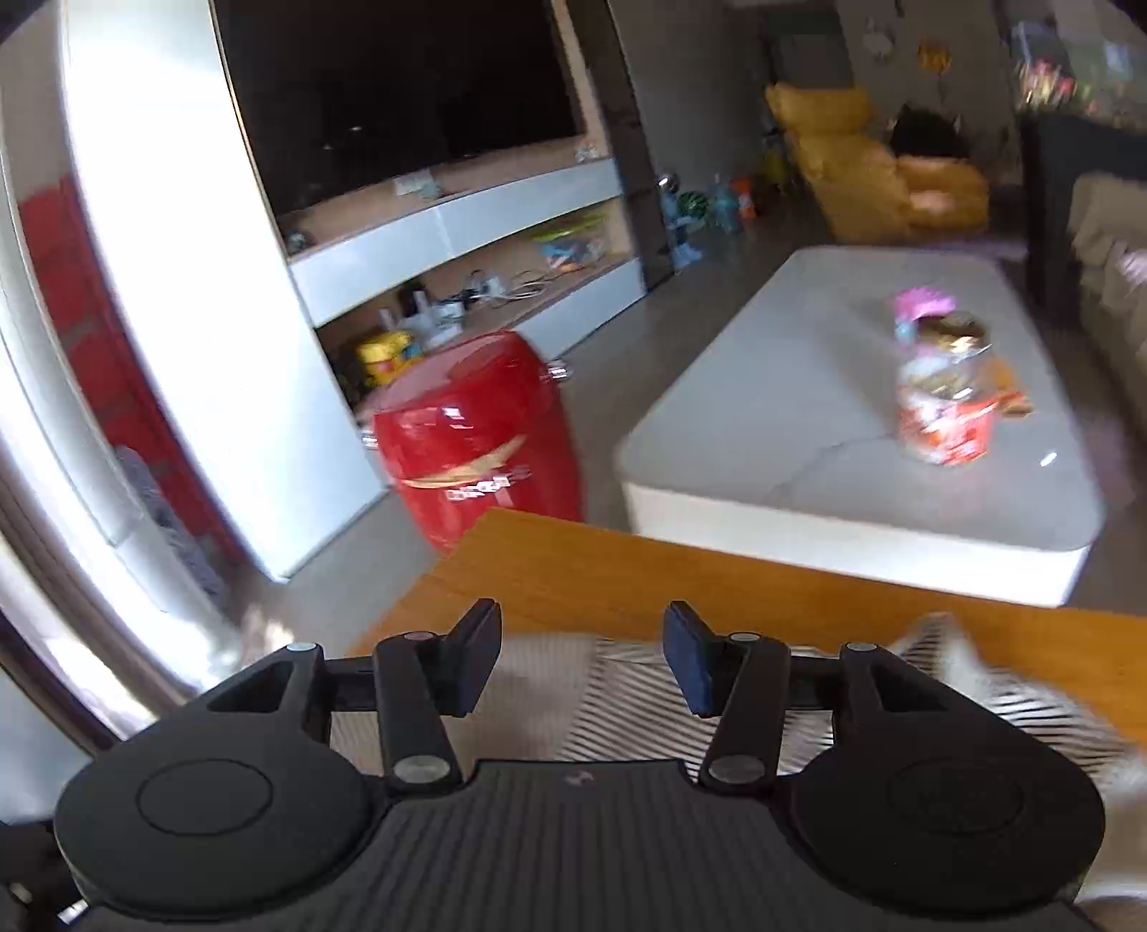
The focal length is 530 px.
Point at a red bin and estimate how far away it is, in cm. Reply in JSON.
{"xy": [472, 431], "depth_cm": 62.9}
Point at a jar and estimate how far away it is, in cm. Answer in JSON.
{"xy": [945, 396], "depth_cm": 47.8}
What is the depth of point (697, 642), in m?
0.101
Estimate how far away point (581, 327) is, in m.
2.388
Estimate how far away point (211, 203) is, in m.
1.038
